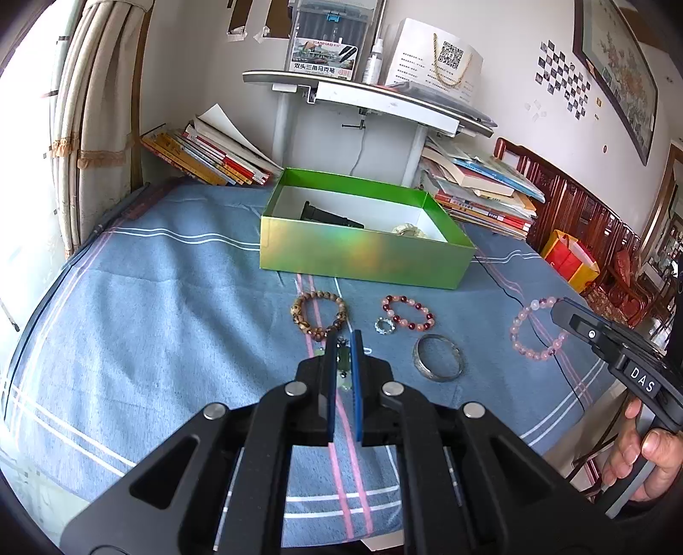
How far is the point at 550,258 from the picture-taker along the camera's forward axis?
2.497 feet

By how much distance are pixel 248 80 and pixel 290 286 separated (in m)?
0.327

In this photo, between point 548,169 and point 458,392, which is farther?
point 548,169

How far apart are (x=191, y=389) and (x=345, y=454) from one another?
134 millimetres

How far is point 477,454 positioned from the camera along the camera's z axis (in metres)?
0.043

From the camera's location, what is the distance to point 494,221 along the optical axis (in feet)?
1.882

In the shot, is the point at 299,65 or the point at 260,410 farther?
the point at 299,65

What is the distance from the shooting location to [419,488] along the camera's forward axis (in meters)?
0.037

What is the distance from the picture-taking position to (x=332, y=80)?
1.024 ft

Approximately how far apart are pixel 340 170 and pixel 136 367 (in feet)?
2.146

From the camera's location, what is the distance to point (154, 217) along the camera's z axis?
359 mm

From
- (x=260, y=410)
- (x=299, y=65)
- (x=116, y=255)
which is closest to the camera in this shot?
(x=260, y=410)

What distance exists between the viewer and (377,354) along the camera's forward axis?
0.247m

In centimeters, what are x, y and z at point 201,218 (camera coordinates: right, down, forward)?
(-22.3, -8.4, 37.3)

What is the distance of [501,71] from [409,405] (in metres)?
0.950

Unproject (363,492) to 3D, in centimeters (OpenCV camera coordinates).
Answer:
(1.6, 15.9, 13.9)

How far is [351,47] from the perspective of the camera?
0.370 metres
